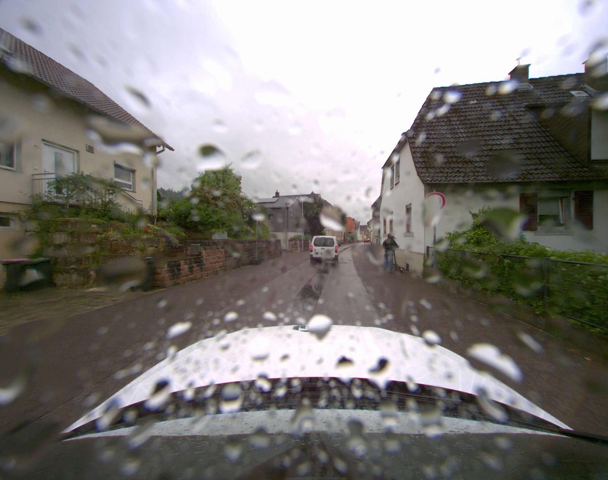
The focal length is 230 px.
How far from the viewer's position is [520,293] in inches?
159

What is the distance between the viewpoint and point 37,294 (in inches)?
259

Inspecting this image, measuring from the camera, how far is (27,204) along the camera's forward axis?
24.3 ft

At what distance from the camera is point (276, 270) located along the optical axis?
1119 cm

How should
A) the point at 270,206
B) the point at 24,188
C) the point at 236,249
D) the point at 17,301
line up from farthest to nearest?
the point at 270,206 → the point at 236,249 → the point at 24,188 → the point at 17,301

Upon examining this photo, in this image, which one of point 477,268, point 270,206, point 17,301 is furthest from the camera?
point 270,206

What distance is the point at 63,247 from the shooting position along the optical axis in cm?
710

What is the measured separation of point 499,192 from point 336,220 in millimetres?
52113

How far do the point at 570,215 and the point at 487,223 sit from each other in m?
3.18

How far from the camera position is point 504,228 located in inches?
269

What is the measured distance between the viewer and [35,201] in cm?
750

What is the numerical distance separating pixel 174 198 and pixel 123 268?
21.5ft

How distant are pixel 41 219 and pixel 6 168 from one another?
1.65 metres

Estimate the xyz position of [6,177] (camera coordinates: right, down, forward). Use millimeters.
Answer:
(-9175, -1834, 6929)

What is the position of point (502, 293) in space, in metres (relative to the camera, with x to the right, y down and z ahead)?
(3.84, 1.07, 4.50)

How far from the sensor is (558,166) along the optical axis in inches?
312

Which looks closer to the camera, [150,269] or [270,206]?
[150,269]

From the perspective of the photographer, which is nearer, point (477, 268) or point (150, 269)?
point (477, 268)

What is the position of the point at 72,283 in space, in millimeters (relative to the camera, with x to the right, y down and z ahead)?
(-7165, 1356, 6925)

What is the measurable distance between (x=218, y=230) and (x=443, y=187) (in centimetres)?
981

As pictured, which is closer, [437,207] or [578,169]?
[437,207]

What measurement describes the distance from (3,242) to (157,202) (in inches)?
240

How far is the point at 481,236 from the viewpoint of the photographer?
22.8 feet
